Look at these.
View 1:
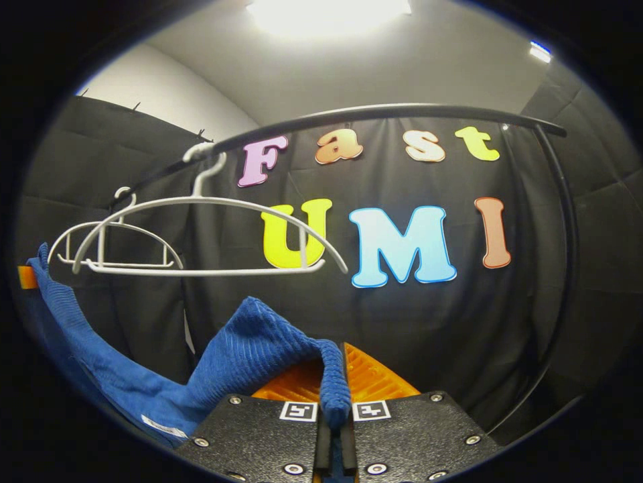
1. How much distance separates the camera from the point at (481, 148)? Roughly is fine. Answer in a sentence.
The distance from the camera to the point at (481, 148) comes out to 71 cm.
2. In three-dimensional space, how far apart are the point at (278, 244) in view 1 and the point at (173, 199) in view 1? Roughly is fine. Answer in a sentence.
distance from the point at (278, 244) in view 1 to the point at (173, 199) in view 1 is roughly 64 cm
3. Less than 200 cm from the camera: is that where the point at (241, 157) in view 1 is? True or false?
True.
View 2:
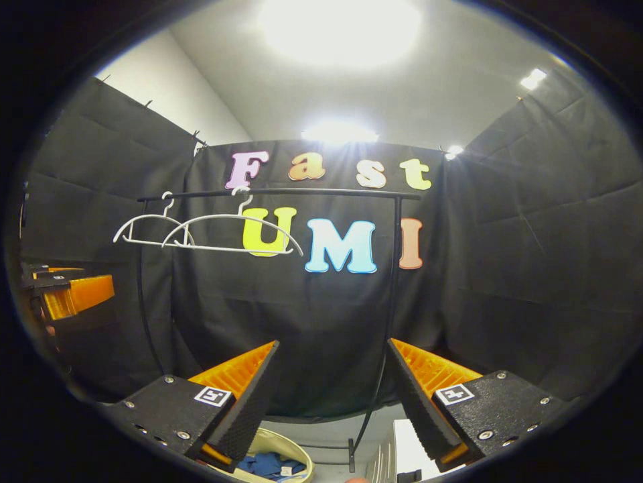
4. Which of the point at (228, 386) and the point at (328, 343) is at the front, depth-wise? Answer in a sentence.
Between the point at (328, 343) and the point at (228, 386), the nearer to the camera turns out to be the point at (228, 386).
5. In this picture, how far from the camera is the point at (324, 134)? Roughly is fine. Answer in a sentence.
The camera is separated from the point at (324, 134) by 271 cm.
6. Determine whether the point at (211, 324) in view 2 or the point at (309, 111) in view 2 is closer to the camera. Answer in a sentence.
Of the point at (309, 111) in view 2 and the point at (211, 324) in view 2, the one nearer the lens is the point at (211, 324) in view 2.
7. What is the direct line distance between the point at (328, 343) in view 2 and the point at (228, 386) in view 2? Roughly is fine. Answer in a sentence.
Measured in 3D, the distance from the point at (328, 343) in view 2 to the point at (228, 386) in view 2 is 102 cm.
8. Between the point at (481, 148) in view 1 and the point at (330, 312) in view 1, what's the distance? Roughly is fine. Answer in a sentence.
The actual distance between the point at (481, 148) in view 1 and the point at (330, 312) in view 1 is close to 106 cm.
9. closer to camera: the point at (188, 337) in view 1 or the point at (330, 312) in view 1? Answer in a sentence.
The nearer to the camera, of the point at (188, 337) in view 1 and the point at (330, 312) in view 1, is the point at (330, 312) in view 1.
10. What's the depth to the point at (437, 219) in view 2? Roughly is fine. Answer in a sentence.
The estimated depth of the point at (437, 219) in view 2 from the camera is 111 cm.
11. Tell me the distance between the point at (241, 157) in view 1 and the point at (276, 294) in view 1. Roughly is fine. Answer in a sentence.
The actual distance between the point at (241, 157) in view 1 and the point at (276, 294) in view 1 is close to 85 cm.
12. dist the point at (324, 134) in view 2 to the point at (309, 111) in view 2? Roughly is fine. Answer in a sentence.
The real-world distance between the point at (324, 134) in view 2 and the point at (309, 111) in view 2 is approximately 56 cm.
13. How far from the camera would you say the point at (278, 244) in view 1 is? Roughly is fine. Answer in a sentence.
The camera is separated from the point at (278, 244) in view 1 by 85 cm.
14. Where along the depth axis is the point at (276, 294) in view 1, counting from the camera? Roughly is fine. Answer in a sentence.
The point at (276, 294) in view 1 appears at a camera distance of 77 cm.
